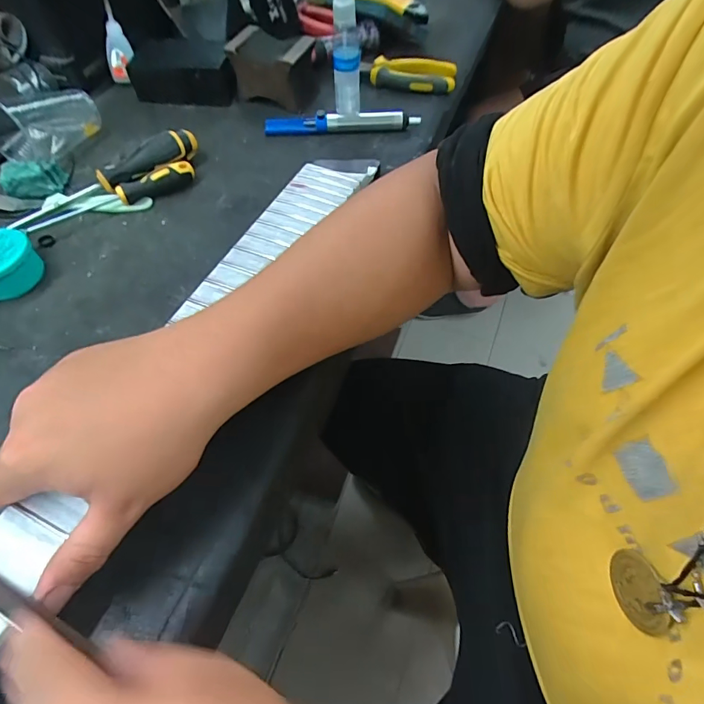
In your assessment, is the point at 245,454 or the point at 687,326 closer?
the point at 687,326

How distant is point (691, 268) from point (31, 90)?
0.67m

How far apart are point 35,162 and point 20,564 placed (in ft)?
1.32

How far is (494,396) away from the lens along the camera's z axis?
1.768 ft

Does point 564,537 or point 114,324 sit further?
point 114,324

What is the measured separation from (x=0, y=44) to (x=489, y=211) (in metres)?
0.59

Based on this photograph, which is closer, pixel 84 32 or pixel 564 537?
pixel 564 537

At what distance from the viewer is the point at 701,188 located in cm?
18.8

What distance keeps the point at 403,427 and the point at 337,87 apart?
1.354 feet

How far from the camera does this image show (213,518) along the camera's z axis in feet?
0.90

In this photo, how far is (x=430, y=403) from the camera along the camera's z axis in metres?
0.54

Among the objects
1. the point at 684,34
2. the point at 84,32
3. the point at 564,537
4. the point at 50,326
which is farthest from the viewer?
the point at 84,32

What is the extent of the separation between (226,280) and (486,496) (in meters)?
0.40

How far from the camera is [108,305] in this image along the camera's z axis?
368 millimetres

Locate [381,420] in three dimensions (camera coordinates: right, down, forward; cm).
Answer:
(3.7, 8.7, 53.9)

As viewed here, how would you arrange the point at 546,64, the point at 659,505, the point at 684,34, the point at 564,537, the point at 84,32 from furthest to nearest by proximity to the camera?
the point at 546,64, the point at 84,32, the point at 564,537, the point at 659,505, the point at 684,34

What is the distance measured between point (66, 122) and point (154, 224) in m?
0.20

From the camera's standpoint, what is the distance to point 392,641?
2.856 feet

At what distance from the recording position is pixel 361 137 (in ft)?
1.62

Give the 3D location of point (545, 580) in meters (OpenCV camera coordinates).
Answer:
(0.152, 0.179, 0.331)

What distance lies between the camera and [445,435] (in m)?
0.54

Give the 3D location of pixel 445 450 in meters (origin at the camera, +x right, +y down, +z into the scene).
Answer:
(0.119, 0.126, 0.537)

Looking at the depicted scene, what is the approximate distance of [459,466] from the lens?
0.53 m
